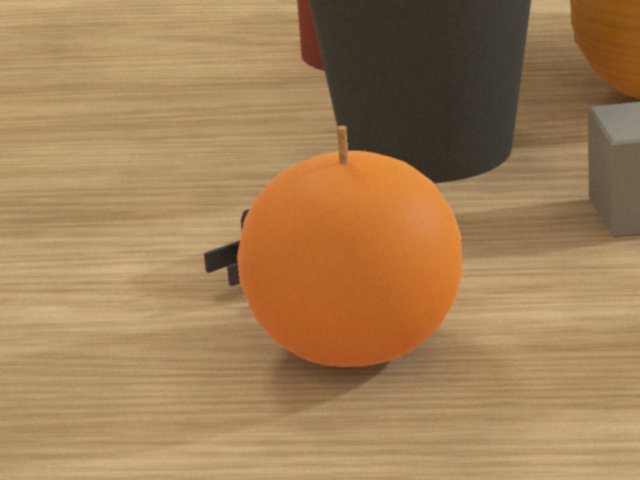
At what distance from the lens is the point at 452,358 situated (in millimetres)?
511

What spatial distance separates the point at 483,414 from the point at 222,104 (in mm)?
259

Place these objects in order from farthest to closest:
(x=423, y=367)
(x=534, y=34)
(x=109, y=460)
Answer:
(x=534, y=34) → (x=423, y=367) → (x=109, y=460)

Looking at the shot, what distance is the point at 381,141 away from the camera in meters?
0.62

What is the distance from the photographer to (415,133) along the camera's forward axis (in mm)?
614

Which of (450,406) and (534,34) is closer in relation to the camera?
(450,406)

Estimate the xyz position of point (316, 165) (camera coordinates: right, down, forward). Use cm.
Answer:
(-0.1, -2.0, 49.7)

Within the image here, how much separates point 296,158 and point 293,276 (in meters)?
0.18

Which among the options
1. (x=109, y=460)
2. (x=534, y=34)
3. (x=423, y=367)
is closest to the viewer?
(x=109, y=460)

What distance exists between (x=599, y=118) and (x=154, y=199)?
0.505 feet

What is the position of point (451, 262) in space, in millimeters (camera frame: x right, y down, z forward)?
(35, 6, 492)

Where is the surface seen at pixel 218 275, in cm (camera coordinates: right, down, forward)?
(-3.1, 1.1, 57.0)

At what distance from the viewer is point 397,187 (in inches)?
19.21

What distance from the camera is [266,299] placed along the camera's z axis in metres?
0.49

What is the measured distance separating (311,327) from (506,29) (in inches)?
6.49

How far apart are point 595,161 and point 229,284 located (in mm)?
127

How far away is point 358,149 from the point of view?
63.0 centimetres

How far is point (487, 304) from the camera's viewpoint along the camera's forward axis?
53.9 cm

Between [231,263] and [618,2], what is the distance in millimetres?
177

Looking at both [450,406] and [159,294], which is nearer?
[450,406]

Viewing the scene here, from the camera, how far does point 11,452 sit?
0.48 m

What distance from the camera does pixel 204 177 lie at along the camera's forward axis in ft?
2.11

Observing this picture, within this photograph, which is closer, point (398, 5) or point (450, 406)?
point (450, 406)
